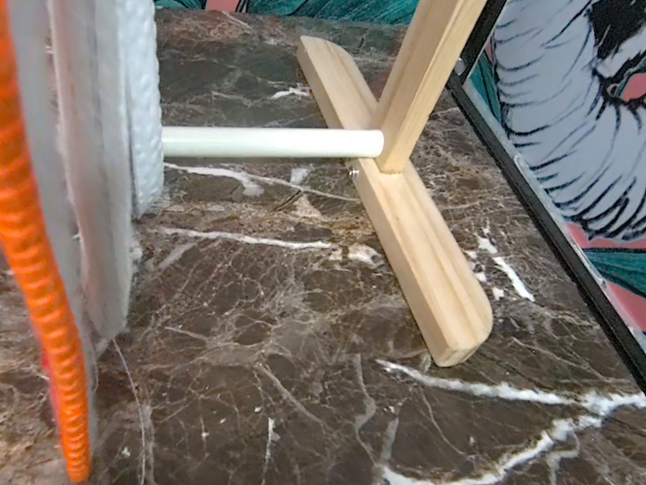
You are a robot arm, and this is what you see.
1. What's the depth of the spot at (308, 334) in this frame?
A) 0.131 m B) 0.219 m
B
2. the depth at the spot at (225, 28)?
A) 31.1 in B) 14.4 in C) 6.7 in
B
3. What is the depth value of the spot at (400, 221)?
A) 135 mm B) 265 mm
B
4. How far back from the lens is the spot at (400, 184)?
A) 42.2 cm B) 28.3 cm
B
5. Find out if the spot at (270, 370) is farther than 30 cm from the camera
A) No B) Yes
A
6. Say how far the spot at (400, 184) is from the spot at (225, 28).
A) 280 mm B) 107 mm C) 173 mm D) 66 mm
C
